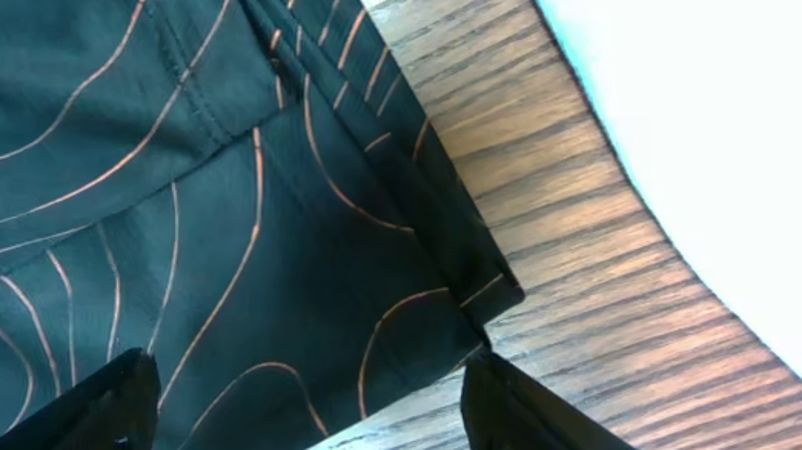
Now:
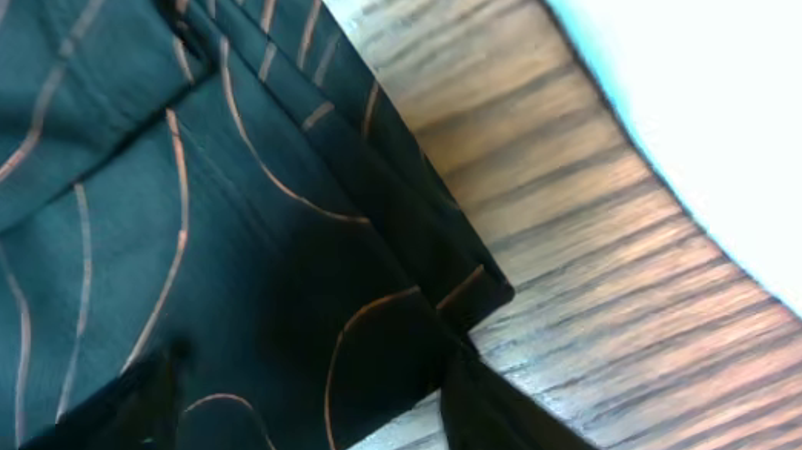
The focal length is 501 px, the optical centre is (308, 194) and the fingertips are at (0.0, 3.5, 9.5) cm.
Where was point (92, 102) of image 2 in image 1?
[200, 118]
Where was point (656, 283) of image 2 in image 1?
[639, 296]
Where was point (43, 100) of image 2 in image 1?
[161, 115]
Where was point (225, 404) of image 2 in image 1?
[276, 371]
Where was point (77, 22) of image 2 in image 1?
[195, 55]
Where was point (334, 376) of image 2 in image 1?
[370, 355]
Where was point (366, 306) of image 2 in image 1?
[403, 299]
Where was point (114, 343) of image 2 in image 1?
[191, 315]
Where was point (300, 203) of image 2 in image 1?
[356, 212]
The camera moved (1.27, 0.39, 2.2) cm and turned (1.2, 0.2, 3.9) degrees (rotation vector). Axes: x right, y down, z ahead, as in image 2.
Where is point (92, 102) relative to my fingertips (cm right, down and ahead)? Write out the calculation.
In image 1: (200, 118)
Lens distortion: small
With the camera's turn undone = (200, 118) rotated by (-1.2, -0.2, -3.9) degrees = (194, 136)
Parallax in x = 194 - 92 = 102 px
Pixels from centre = 194 - 308 = -114 px
Depth = (focal length * move right - pixels from centre * move ahead) / parallax = (501 * 1.27 - (-114) * 2.2) / 102 = (636.27 - (-250.8)) / 102 = 887.07 / 102 = 8.7 cm
Right of the camera = (x - centre x) * depth / focal length = (92 - 308) * 8.7 / 501 = -3.8 cm
Down from the camera = (y - centre y) * depth / focal length = (102 - 194) * 8.7 / 501 = -1.6 cm
Offset = (right, down, depth) - fingertips = (-3.8, -1.6, 8.7) - (0.0, 3.5, 9.5) = (-3.8, -5.1, -0.8) cm
Is that point where the fingertips would close? no
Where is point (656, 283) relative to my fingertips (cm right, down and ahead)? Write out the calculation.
In image 1: (639, 296)
Lens distortion: small, but the point shifts too little to triangulate reliably
Estimated depth ~ 9.6 cm
Right of the camera = (x - centre x) * depth / focal length = (656 - 308) * 9.6 / 501 = 6.7 cm
Down from the camera = (y - centre y) * depth / focal length = (283 - 194) * 9.6 / 501 = 1.7 cm
Offset = (right, down, depth) - fingertips = (6.7, 1.7, 9.6) - (0.0, 3.5, 9.5) = (6.7, -1.8, 0.1) cm
Is that point where the fingertips would close? no
